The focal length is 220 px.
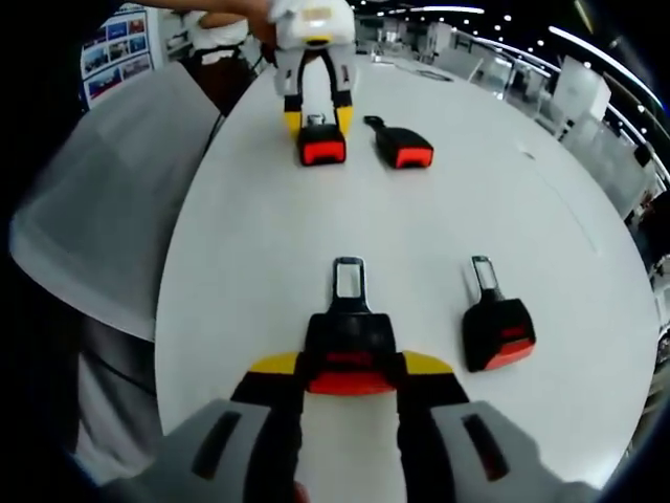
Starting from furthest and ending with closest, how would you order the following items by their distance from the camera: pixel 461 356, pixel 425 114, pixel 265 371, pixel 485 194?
pixel 425 114 → pixel 485 194 → pixel 461 356 → pixel 265 371

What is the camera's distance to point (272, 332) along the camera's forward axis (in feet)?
0.441

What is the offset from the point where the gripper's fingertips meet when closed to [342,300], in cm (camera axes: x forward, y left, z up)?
(1.4, 0.3, 3.4)

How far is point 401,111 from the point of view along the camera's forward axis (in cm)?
34.7

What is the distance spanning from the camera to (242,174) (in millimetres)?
226

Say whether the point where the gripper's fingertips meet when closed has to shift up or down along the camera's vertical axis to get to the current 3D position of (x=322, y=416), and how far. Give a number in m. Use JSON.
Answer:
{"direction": "down", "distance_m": 0.033}

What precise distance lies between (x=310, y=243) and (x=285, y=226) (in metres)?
0.029

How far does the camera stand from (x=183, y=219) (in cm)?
18.9

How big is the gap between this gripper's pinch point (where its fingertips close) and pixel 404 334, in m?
0.040

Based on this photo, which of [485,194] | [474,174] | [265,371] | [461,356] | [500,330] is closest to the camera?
[265,371]

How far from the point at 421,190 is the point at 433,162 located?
0.068 metres

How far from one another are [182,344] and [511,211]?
0.354 meters

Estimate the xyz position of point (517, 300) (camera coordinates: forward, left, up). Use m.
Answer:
(0.118, -0.125, -0.031)

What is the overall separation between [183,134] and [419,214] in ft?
1.158

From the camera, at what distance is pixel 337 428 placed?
10.2 cm

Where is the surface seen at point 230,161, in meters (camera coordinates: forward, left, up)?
(0.243, 0.145, 0.123)

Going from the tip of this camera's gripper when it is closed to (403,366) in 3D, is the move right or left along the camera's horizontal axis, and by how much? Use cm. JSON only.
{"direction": "right", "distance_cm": 2.4}

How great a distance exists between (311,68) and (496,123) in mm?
731

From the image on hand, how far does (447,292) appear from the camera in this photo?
0.495 ft

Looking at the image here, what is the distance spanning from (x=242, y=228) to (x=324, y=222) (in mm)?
73

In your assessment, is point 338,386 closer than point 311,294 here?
Yes

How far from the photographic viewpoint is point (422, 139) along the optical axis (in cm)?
21.6

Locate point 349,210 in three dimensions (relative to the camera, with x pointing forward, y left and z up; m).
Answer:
(0.193, -0.007, 0.041)

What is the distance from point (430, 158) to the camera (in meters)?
0.218

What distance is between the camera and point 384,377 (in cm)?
9.9

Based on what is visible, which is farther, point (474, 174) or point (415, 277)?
point (474, 174)
